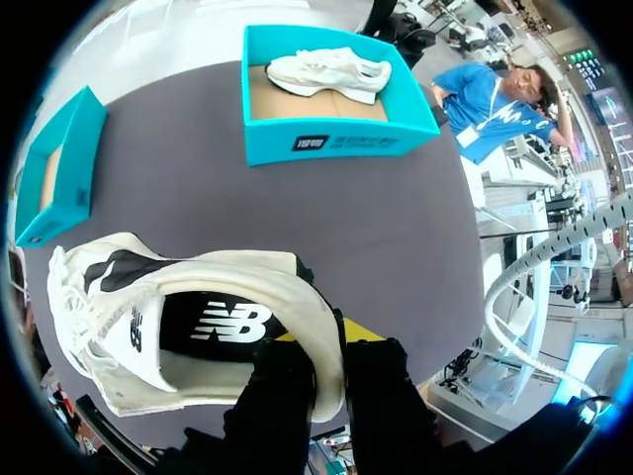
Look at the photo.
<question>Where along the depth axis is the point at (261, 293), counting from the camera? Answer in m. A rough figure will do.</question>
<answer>About 0.08 m</answer>
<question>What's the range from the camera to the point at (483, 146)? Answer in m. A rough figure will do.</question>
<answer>About 0.75 m</answer>
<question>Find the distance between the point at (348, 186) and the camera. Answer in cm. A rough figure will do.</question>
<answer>About 42 cm</answer>
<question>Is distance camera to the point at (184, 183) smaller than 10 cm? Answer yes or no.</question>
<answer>No</answer>
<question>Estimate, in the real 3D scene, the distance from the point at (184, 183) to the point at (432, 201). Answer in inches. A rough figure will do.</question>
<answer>About 23 in</answer>
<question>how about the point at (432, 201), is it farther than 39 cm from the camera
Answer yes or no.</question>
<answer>Yes</answer>
